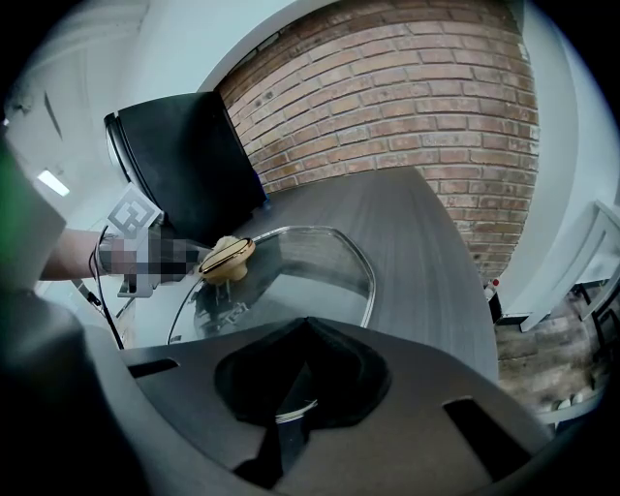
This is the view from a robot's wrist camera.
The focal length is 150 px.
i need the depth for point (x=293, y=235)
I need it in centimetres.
27.8
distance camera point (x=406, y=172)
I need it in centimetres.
38.8
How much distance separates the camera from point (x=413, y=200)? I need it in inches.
9.8
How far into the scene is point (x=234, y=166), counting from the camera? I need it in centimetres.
43.5
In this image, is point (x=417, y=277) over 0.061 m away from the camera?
yes
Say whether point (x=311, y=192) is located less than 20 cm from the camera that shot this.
no
